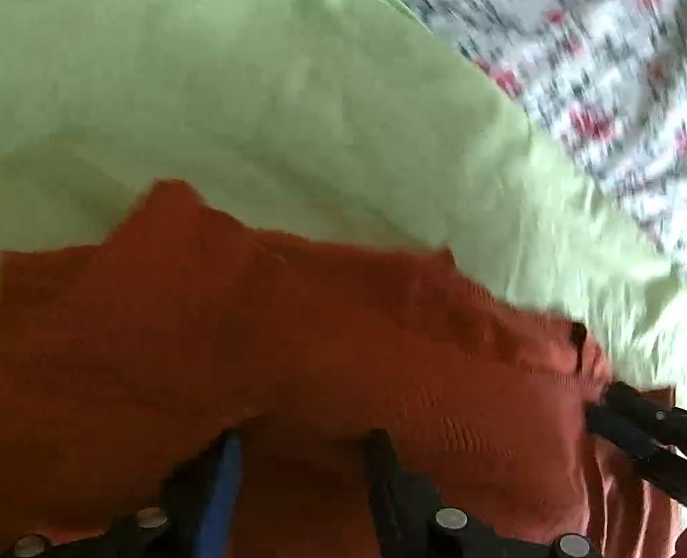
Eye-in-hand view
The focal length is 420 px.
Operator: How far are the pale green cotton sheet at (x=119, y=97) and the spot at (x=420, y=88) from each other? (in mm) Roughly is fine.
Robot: 171 mm
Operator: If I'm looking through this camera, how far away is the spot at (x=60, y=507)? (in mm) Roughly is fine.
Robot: 76 mm
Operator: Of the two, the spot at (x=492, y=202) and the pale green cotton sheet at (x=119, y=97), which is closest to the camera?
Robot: the pale green cotton sheet at (x=119, y=97)
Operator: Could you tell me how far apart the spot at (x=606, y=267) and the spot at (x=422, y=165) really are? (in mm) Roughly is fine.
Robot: 249 mm
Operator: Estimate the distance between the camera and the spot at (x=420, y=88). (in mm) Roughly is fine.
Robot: 238 mm
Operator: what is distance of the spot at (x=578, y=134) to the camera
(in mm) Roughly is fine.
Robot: 322 mm
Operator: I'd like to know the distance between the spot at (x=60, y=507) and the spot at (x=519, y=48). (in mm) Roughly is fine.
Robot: 360 mm
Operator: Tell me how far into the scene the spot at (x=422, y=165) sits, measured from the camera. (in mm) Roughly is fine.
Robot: 220 mm
